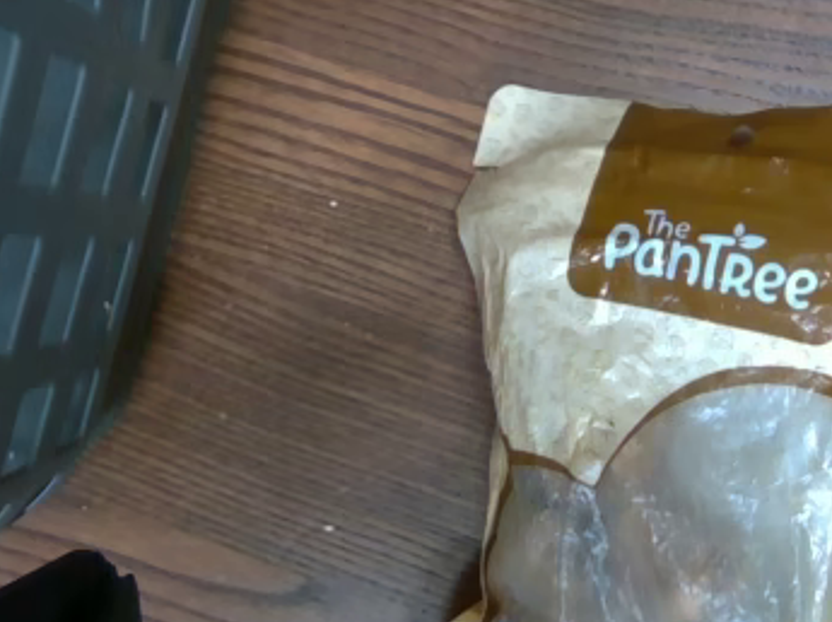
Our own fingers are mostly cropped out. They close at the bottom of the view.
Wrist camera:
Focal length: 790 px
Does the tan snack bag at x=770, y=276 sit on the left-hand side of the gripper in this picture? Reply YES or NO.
NO
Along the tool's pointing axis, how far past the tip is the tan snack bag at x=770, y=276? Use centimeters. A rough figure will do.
Something like 11 centimeters.
